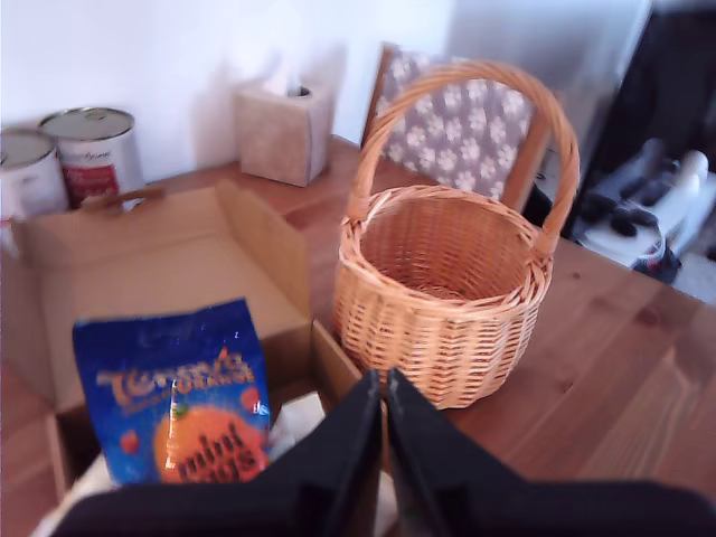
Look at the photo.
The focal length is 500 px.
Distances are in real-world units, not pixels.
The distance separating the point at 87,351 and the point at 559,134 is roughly 13.7 in.
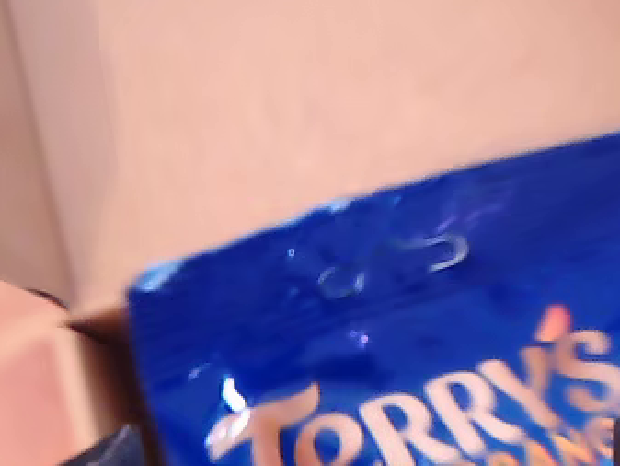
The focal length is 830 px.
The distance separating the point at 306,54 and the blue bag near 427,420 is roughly 5.3 in.
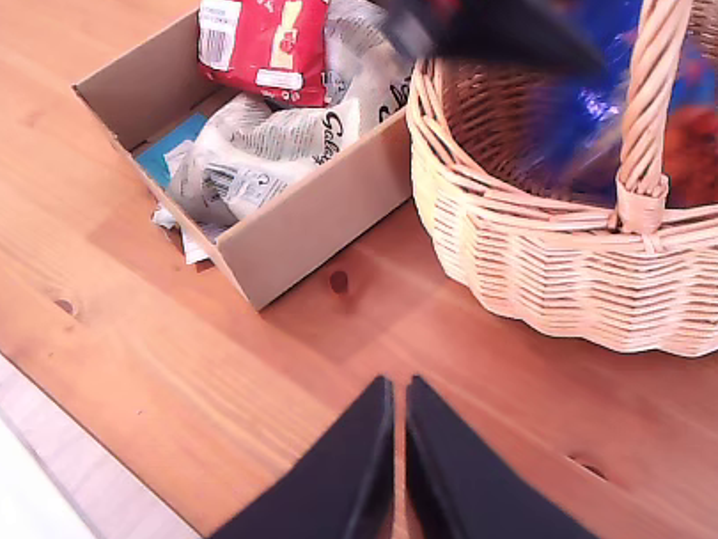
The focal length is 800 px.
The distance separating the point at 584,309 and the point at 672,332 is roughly 1.6 in.
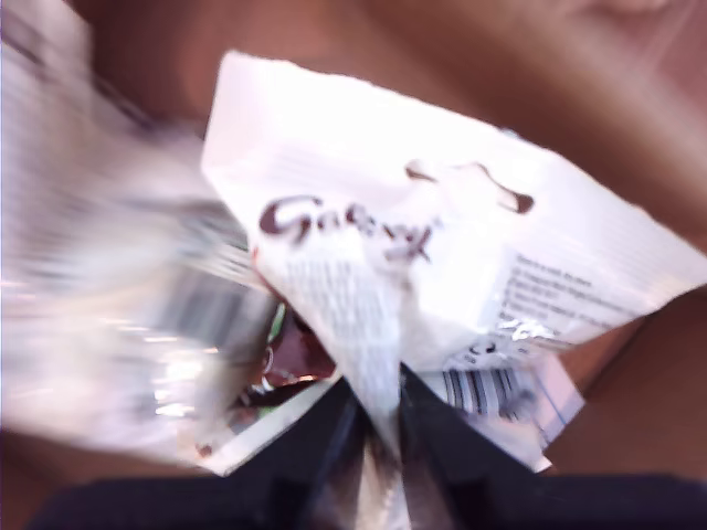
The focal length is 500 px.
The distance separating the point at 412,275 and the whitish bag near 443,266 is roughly 0.4 in.
